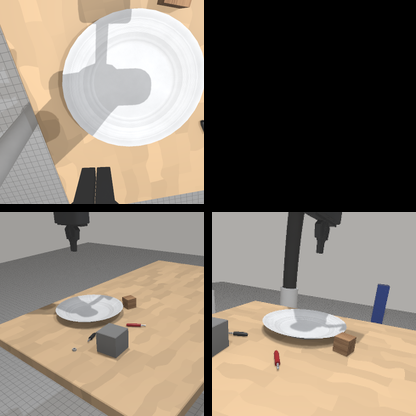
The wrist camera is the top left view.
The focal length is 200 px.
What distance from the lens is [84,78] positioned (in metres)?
0.302

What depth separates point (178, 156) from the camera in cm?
37.2

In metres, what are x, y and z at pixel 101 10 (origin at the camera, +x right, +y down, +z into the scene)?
(0.000, -0.128, 0.273)

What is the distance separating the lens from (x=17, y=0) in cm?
26.9

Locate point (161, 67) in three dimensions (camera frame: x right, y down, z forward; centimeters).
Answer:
(9.3, -5.4, 30.0)

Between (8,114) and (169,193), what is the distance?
1186mm

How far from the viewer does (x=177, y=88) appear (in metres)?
0.309

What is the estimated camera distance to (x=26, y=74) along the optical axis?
1.011ft

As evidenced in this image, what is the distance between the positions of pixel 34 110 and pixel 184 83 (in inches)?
9.72

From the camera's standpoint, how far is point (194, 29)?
0.283m

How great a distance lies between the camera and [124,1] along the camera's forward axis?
26.9 centimetres

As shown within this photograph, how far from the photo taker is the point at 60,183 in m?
1.554

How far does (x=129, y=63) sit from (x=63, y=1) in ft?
0.413

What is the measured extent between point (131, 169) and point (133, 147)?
0.172 ft

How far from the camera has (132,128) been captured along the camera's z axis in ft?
1.099

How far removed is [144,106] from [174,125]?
2.31 inches

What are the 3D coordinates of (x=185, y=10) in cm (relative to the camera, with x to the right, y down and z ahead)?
(11.8, -13.0, 27.3)
